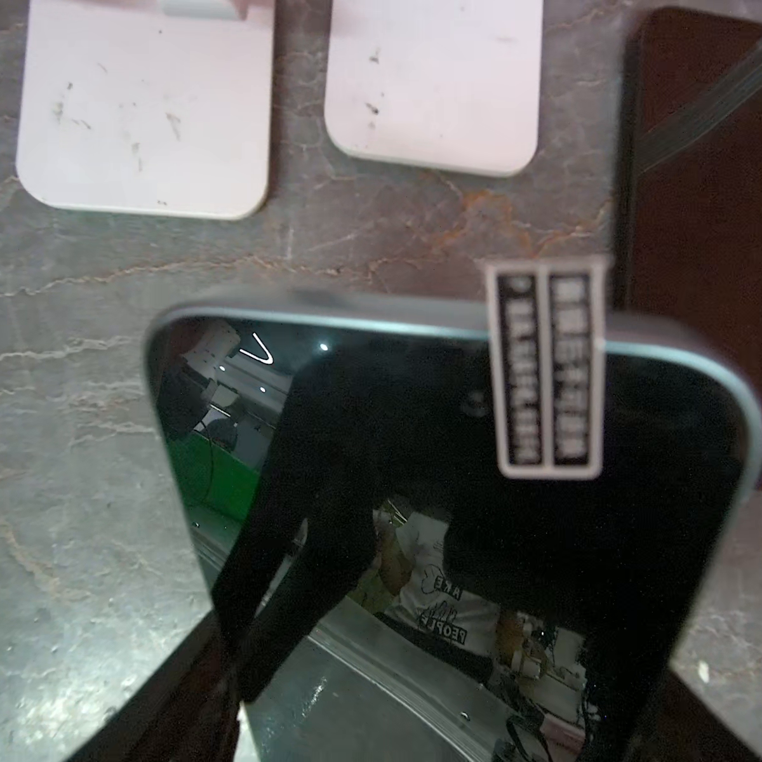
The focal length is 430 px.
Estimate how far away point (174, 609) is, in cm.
12.0
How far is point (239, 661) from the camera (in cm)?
7.9
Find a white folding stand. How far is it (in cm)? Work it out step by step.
Location: (148, 77)
Endpoints: (21, 101), (270, 110)
Apparent size = √((270 − 21)² + (110 − 101)²) = 249 px
True size ≈ 6.6 cm
Depth = focal length × true size ÷ apparent size = 430 × 6.6 ÷ 249 = 11.4 cm
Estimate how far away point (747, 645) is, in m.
0.142
